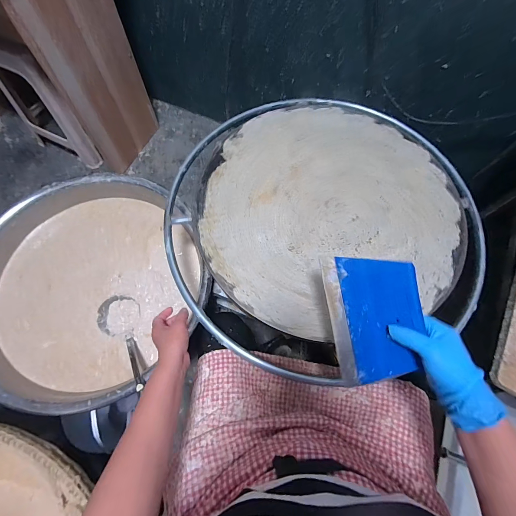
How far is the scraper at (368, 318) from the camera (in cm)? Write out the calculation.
Opposite edges: (370, 259), (370, 384)
True span ~ 17.8 cm
Span in pixels = 384 - 259 = 125 px
Focal length ~ 280 px
Distance = focal length * true span / span in pixels = 280 * 17.8 / 125 = 39.9 cm
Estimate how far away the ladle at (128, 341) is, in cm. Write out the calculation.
Opposite edges: (131, 296), (137, 393)
True span ~ 24.1 cm
Span in pixels = sqrt((137 - 131)**2 + (393 - 296)**2) = 97 px
Distance = focal length * true span / span in pixels = 280 * 24.1 / 97 = 69.6 cm
